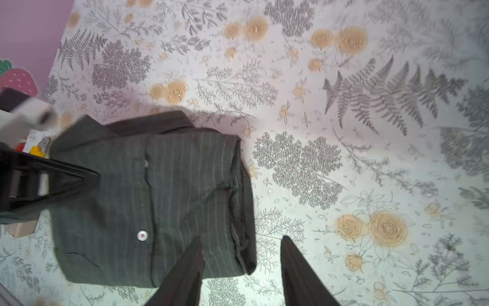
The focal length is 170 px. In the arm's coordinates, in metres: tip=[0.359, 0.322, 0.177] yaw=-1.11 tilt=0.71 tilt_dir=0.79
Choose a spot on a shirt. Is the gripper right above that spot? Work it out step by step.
Shirt: at (148, 198)
Spot straight below the gripper: (269, 208)
Gap right in the image ≈ -0.152 m
Gap up in the image ≈ 0.015 m
Image right, in the arm's axes = (cos(yaw), sin(yaw)) = (cos(-1.11), sin(-1.11)) = (0.445, -0.896)
Image up, in the arm's axes = (-sin(yaw), cos(yaw)) = (0.896, 0.445)
Move = gap right × image right + gap up × image up = -0.152 × (0.445, -0.896) + 0.015 × (0.896, 0.445) = (-0.054, 0.143) m
Goal = tip + move = (0.359, 0.322) + (-0.054, 0.143) = (0.305, 0.465) m
Length of the move = √((-0.054)² + 0.143²) = 0.153 m
Lined up (within 0.02 m)? 0.153 ≥ 0.02, so no
